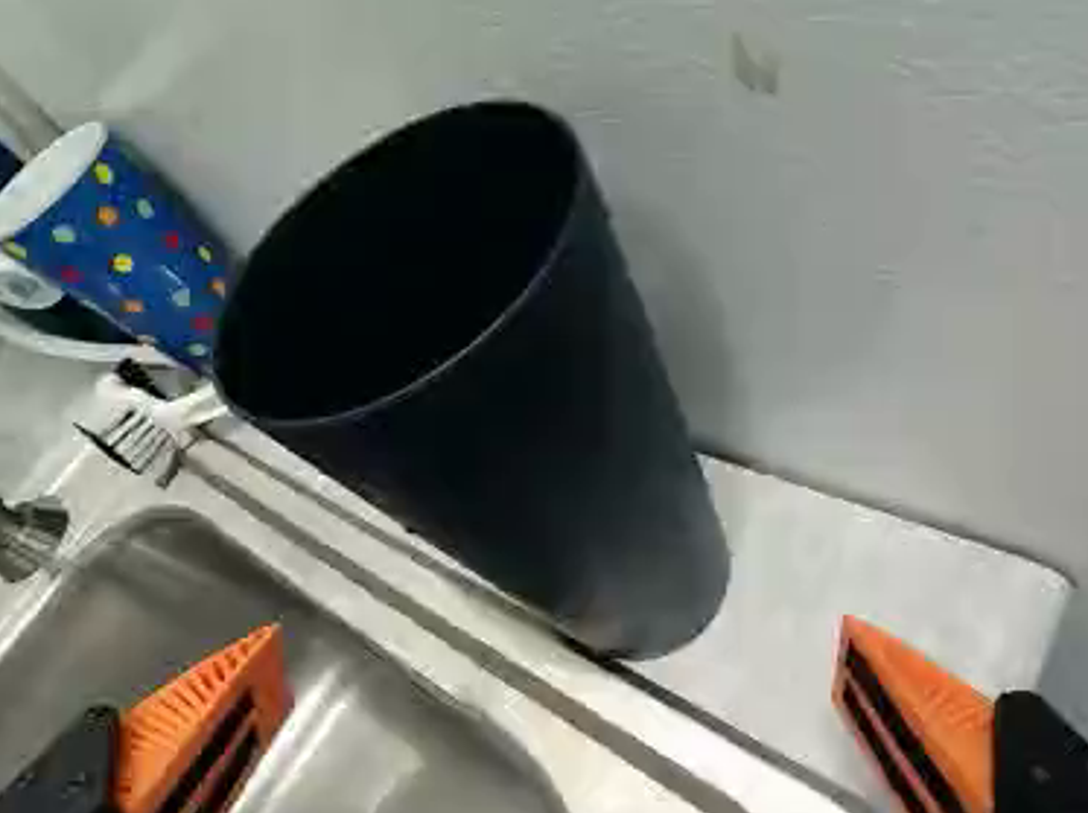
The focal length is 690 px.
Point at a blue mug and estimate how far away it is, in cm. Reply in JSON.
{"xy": [83, 217], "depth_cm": 35.1}
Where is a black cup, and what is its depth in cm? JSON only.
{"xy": [433, 333], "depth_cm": 19.2}
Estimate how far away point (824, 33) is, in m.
0.116
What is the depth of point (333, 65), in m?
0.209
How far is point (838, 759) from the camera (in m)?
0.213
